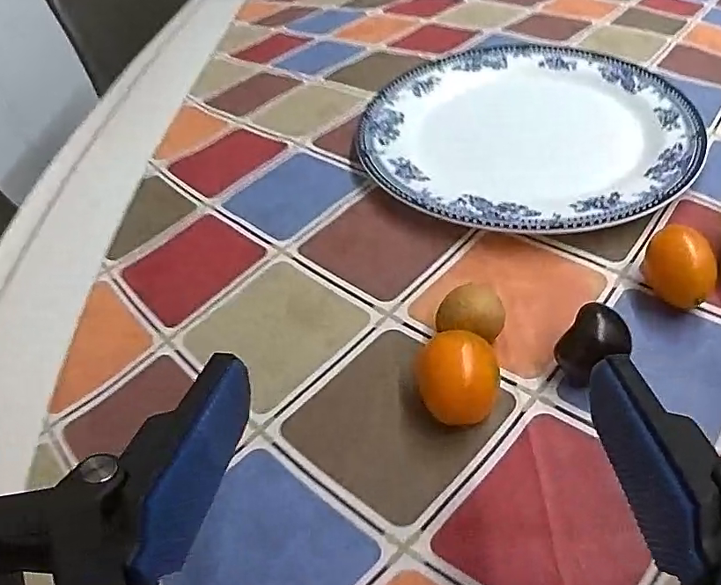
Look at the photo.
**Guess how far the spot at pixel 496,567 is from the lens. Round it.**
~6 in

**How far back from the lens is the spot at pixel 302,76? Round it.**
~17 in

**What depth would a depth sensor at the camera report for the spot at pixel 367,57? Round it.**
~17 in

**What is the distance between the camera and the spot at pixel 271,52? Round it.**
~20 in

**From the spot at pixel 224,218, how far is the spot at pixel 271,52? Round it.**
~10 in

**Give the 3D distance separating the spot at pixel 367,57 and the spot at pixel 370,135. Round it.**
~6 in

